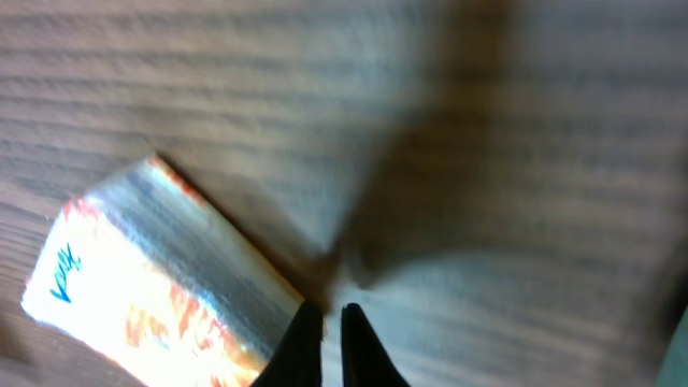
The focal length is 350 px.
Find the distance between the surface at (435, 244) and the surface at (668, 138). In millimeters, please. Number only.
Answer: 52
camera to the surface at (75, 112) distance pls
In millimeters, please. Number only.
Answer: 99
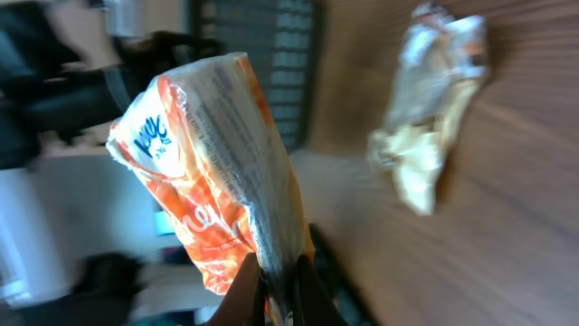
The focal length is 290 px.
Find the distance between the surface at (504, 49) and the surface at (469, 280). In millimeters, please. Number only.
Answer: 239
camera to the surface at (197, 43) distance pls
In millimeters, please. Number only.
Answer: 368
